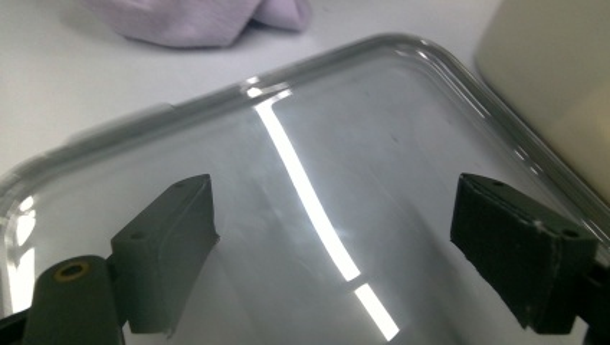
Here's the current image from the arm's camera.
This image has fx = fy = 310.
the shiny lid @ [324, 144] distance from the sock @ [194, 22]: 9.1 centimeters.
depth margin the sock @ [194, 22] over the spot at pixel [331, 124]: 2.1 centimeters.
the shiny lid @ [324, 144] depth (from camera): 12.7 centimeters.
the spot at pixel [469, 92] z distance from camera: 14.1 centimeters.
the spot at pixel [105, 217] depth: 10.9 centimeters.
the spot at pixel [105, 217] distance from the spot at pixel [485, 318]: 13.2 centimeters.
d(the spot at pixel [469, 92], the spot at pixel [331, 124]): 6.6 centimeters.
